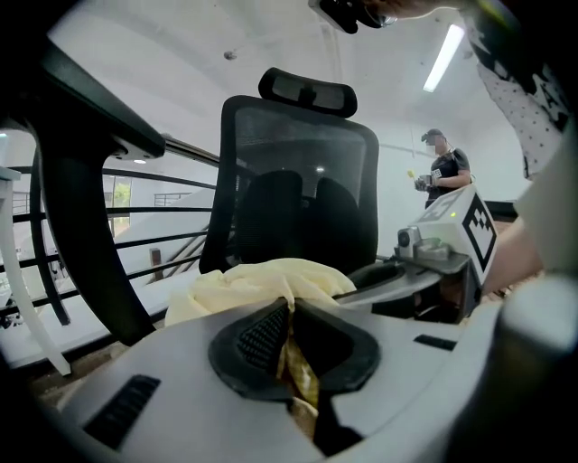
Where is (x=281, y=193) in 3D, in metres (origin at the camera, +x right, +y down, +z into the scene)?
(-0.014, -0.084, 0.315)

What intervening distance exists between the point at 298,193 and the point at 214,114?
5084 millimetres

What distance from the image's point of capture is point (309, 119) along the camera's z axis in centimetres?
38.7

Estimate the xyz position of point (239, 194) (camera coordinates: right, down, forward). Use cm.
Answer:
(-11.7, -8.4, 31.6)

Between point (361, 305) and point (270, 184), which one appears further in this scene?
point (270, 184)

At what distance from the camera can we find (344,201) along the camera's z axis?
34.2 centimetres

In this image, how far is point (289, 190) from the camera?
0.318 meters

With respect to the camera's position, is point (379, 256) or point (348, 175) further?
point (379, 256)

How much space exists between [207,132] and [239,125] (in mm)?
4886

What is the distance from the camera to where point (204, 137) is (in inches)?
138.66

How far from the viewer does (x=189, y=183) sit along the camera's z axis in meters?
0.745

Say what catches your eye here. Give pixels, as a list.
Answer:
- ceiling light (450, 56)

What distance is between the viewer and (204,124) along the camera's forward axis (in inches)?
136.09

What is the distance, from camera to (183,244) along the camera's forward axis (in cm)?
205.0

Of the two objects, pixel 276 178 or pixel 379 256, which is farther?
pixel 379 256

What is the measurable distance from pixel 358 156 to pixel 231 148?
1.310 ft

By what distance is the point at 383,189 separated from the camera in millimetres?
2147

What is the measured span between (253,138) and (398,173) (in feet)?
9.267
